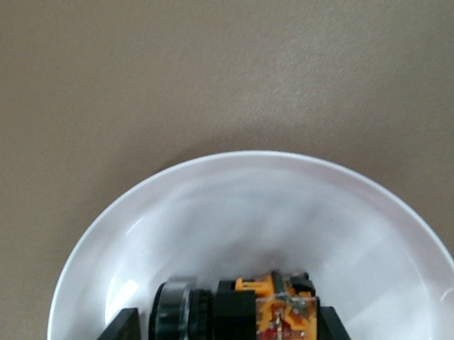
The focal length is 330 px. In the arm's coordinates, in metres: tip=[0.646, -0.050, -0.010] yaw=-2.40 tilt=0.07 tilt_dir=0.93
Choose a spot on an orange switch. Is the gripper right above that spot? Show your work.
Orange switch: at (251, 331)
Spot straight below the gripper: (228, 315)
Offset right in the image ≈ 0.013 m
Offset up in the image ≈ 0.010 m (measured in the arm's xy plane; from this camera angle, the point appears below the landing spot)
Image right, in the arm's axes = (cos(yaw), sin(yaw)) = (cos(-2.40), sin(-2.40)) = (-0.737, -0.675)
Image up, in the arm's axes = (-sin(yaw), cos(yaw)) = (0.675, -0.737)
Move = offset right × image right + offset up × image up = 0.013 × (-0.737, -0.675) + 0.010 × (0.675, -0.737) = (-0.003, -0.016) m
New position = tip + move = (0.646, -0.050) + (-0.003, -0.016) = (0.643, -0.066) m
Length of the move = √((-0.003)² + (-0.016)²) = 0.016 m
Lined up (within 0.02 m)? 0.016 < 0.02, so yes
